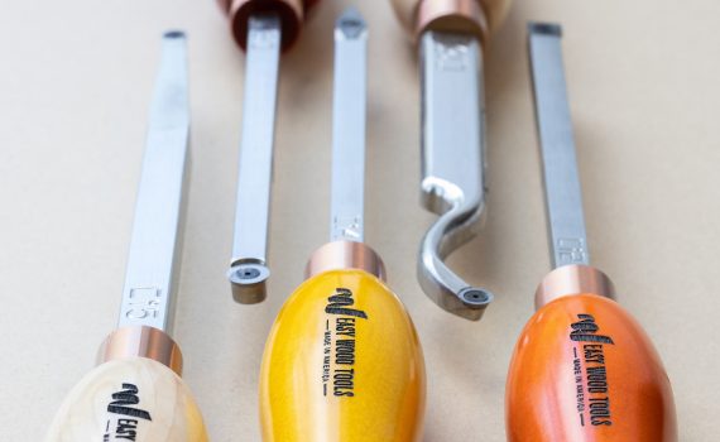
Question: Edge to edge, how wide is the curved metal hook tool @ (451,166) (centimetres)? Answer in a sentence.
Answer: It measures about 1.6 cm.

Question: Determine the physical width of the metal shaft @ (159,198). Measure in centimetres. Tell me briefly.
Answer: Somewhere near 1.2 cm.

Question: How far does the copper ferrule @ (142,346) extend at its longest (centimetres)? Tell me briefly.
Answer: 1.9 cm.

